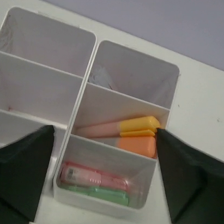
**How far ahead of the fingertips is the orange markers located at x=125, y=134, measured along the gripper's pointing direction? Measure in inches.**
Approximately 2 in

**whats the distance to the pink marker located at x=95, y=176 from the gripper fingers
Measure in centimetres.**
Approximately 13 cm

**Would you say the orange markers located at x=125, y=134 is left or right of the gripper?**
Right

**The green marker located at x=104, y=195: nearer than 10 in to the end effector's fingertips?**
Yes

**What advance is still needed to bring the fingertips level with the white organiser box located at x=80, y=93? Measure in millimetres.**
Approximately 65 mm

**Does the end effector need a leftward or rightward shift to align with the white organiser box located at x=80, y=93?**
Left

